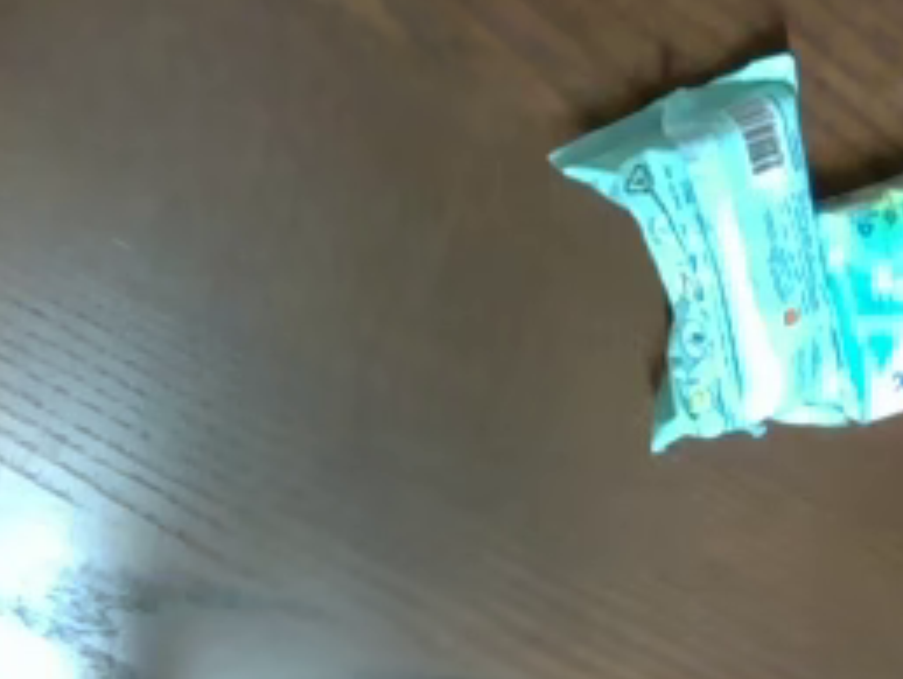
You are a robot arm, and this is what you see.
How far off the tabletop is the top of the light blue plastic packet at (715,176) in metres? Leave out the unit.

0.036

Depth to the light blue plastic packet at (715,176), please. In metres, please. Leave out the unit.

0.347

